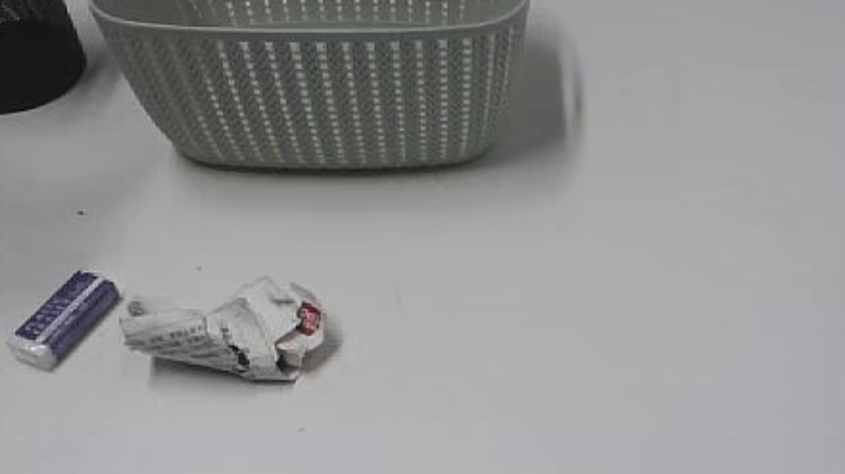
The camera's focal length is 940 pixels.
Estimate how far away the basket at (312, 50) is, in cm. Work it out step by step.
Real span ≈ 18.9 cm
Edge pixels: (114, 57), (521, 57)
Span in the image = 521 − 114 = 407 px
Depth = focal length × real span ÷ span in the image = 940 × 18.9 ÷ 407 = 43.7 cm
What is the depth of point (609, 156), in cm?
51.9
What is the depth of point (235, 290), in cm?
45.0
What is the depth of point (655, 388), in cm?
42.3
